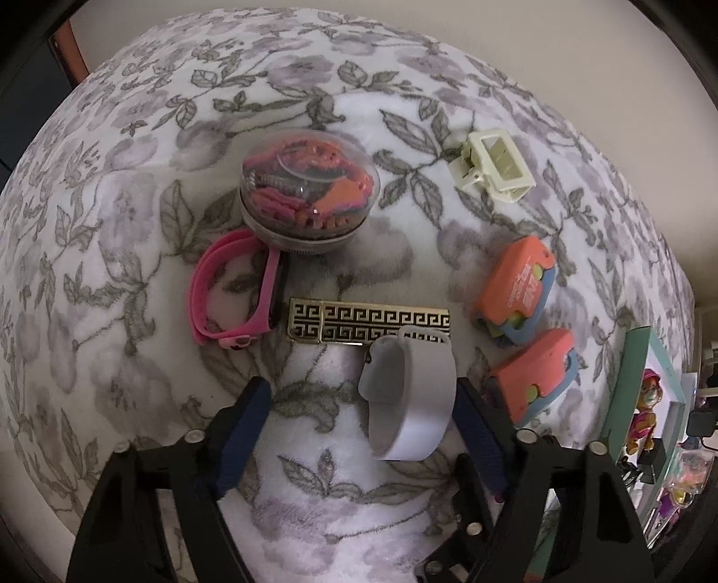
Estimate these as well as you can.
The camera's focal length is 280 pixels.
whats closer to the camera the spot at [487, 416] or the spot at [524, 282]

The spot at [487, 416] is in front.

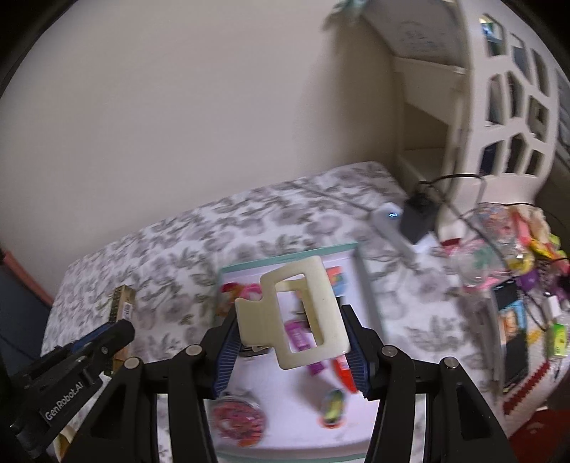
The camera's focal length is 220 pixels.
whats closer to the camera the spot at [336, 99] or the spot at [102, 259]

The spot at [336, 99] is in front.

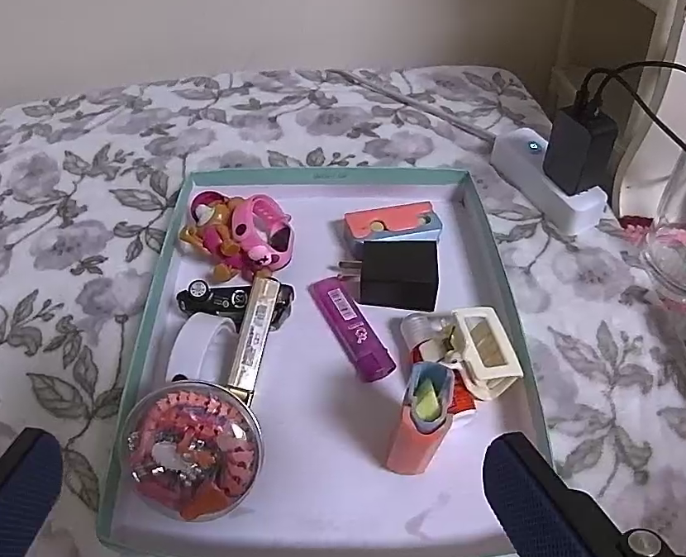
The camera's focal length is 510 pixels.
whats closer to the camera the spot at [69, 287] or the spot at [500, 332]

The spot at [500, 332] is in front.

